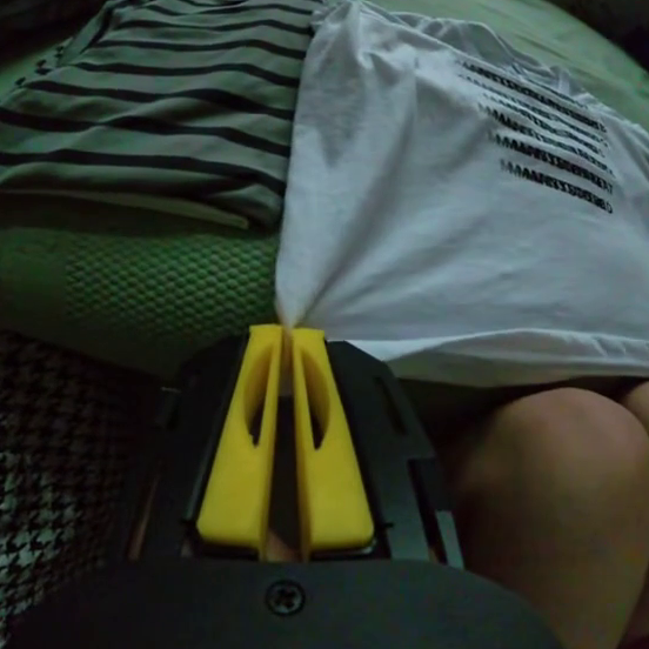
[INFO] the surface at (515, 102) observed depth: 12 inches.
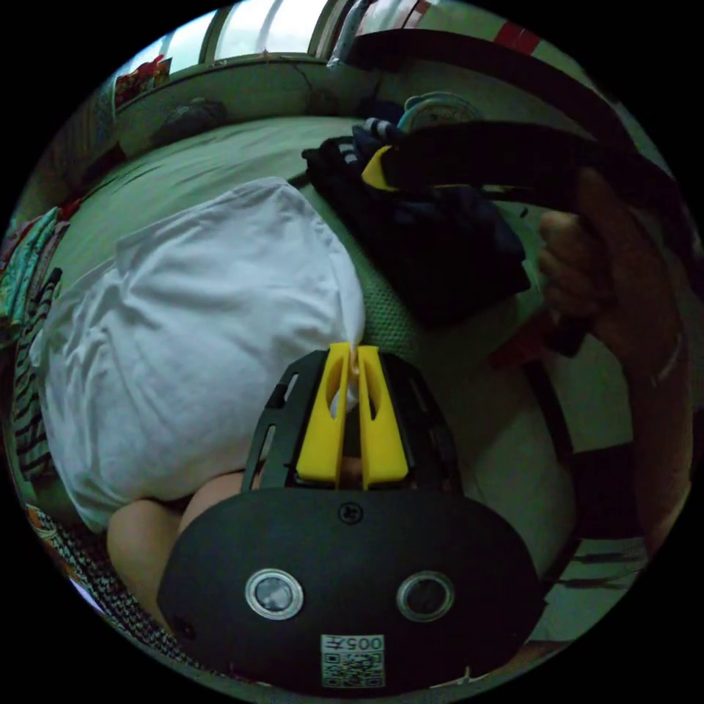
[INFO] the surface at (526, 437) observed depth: 40 inches.
